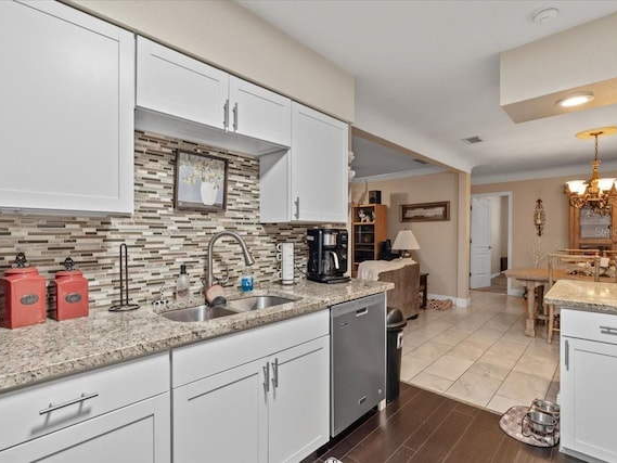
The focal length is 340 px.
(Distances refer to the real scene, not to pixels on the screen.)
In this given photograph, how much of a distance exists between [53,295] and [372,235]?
558cm

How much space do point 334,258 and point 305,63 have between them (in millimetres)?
1368

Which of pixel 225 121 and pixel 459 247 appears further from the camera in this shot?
pixel 459 247

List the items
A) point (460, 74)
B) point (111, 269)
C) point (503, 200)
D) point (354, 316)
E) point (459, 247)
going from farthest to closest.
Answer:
1. point (503, 200)
2. point (459, 247)
3. point (460, 74)
4. point (354, 316)
5. point (111, 269)

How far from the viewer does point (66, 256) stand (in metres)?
1.49

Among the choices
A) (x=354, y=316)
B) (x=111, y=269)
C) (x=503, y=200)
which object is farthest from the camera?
(x=503, y=200)

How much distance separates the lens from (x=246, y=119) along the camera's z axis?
1896mm

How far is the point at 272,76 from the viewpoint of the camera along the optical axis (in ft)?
6.78

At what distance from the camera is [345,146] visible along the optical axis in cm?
264

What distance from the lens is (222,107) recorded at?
1785 millimetres

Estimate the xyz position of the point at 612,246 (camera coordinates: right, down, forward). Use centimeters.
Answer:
(500, 25, 573)

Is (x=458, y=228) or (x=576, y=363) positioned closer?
(x=576, y=363)

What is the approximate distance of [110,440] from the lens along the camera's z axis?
1056 mm

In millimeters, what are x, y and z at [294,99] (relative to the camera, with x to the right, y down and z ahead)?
(-95, -870, 2227)

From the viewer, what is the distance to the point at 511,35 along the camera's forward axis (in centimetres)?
219

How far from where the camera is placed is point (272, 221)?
2301mm

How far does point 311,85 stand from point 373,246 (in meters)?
4.46

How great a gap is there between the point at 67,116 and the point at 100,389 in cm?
99

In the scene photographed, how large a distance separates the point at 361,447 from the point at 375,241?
15.1ft

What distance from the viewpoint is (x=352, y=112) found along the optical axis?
2724 mm

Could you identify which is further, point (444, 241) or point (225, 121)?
point (444, 241)

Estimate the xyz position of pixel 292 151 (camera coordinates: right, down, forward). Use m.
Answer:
(-0.11, -0.52, 2.20)

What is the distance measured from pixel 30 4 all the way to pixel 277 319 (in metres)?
1.55
